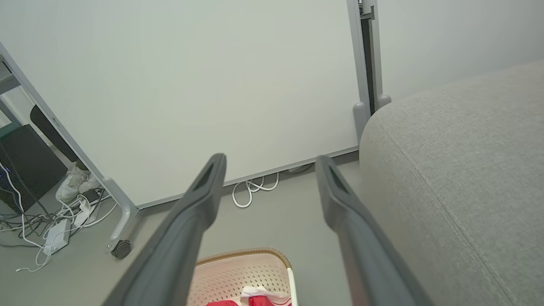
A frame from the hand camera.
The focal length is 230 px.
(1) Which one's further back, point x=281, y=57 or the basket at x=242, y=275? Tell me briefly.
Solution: Of point x=281, y=57 and the basket at x=242, y=275, the one with the larger depth is point x=281, y=57.
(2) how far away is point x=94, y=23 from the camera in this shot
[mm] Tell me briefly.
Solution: In camera coordinates, point x=94, y=23 has a depth of 573 millimetres.
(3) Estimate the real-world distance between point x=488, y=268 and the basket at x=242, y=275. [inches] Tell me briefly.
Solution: A straight line from point x=488, y=268 to the basket at x=242, y=275 would be 17.7 inches long.
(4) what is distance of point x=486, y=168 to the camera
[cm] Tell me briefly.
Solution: Point x=486, y=168 sits 23.7 centimetres from the camera.
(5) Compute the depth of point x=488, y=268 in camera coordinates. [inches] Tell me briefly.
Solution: Looking through the camera, point x=488, y=268 is about 7.1 inches away.
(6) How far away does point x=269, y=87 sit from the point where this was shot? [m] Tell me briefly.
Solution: The camera is separated from point x=269, y=87 by 0.680 metres.
